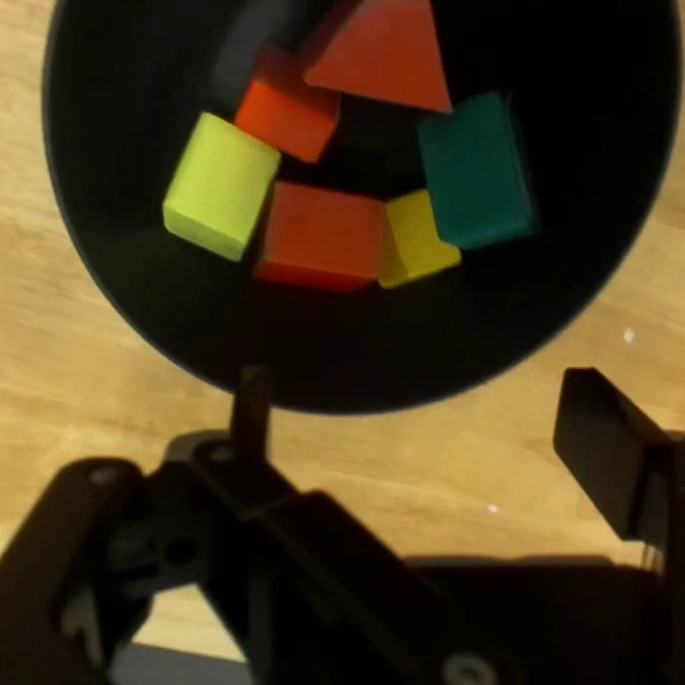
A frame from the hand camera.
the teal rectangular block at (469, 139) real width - 3 cm
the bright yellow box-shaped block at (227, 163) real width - 3 cm
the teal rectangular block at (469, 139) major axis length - 4 cm
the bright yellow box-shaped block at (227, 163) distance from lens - 22 cm
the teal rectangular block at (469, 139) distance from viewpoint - 21 cm
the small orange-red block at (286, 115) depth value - 21 cm
